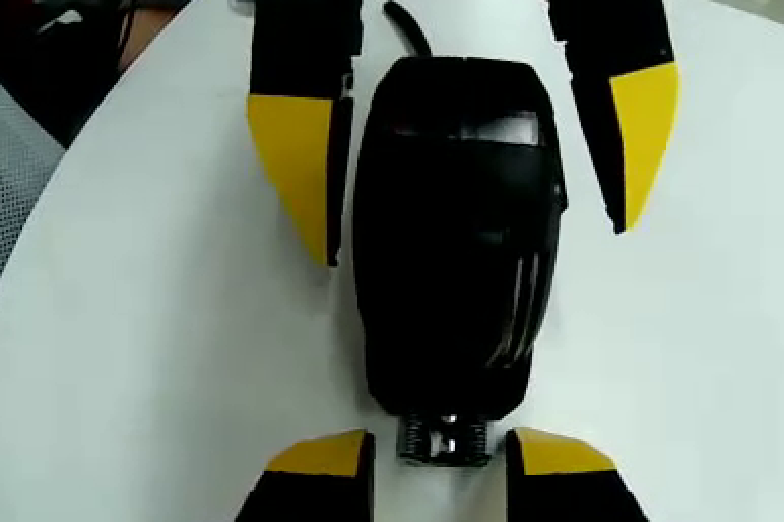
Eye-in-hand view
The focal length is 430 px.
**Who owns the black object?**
I can't tell from the photo who owns it.

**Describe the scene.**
A glossy black object with a metallic part at one end lies on a white table with a curved edge. Black and yellow gripper fingers reach in from the top and bottom of the view. A dark, cluttered area is visible past the table at the top left.

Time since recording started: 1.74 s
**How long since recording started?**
Recording started 1.74 s ago.

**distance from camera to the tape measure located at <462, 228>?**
about 8.3 cm

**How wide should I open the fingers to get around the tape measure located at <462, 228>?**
about 4.3 cm

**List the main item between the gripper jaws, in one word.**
Device

